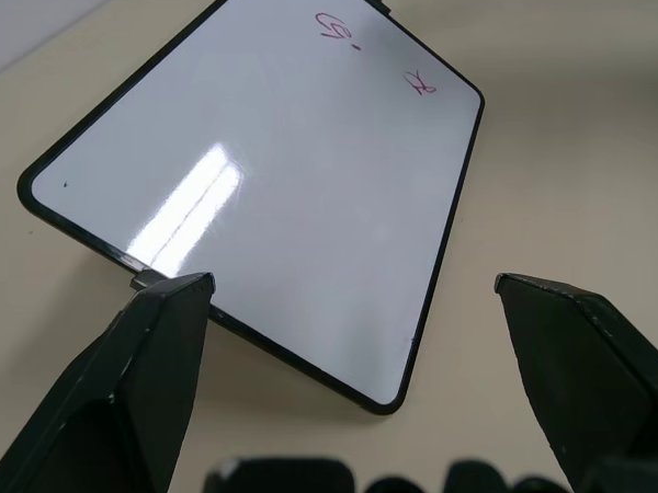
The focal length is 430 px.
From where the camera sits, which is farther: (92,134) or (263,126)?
(263,126)

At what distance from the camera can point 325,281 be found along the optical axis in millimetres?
212

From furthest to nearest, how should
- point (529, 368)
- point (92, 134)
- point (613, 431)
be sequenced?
1. point (92, 134)
2. point (529, 368)
3. point (613, 431)

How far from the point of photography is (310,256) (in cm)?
21.3

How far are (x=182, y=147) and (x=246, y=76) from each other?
6.4 centimetres

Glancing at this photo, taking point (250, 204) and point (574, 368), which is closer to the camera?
point (574, 368)

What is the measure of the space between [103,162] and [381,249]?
14.1 cm

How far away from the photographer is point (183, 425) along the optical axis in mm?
81

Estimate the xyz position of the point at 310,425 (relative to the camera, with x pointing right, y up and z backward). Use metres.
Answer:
(-0.009, -0.089, -0.210)

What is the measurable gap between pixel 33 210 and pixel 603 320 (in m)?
0.182

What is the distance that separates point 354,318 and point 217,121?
0.120 meters

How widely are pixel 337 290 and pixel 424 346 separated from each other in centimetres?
5.9

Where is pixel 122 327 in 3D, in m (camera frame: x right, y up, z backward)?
(-0.033, -0.013, -0.068)

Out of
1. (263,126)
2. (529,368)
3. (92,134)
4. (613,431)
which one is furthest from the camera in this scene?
(263,126)

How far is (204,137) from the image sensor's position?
0.685ft

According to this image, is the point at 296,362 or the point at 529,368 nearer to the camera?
the point at 529,368

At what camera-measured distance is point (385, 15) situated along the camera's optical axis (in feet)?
1.088

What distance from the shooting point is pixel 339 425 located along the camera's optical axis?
208mm

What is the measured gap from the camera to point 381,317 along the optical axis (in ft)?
0.722

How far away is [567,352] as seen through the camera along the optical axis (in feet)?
0.250

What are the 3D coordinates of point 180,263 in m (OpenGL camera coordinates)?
(-0.062, -0.007, -0.179)

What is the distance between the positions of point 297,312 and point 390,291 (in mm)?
57

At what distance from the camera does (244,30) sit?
0.251 metres
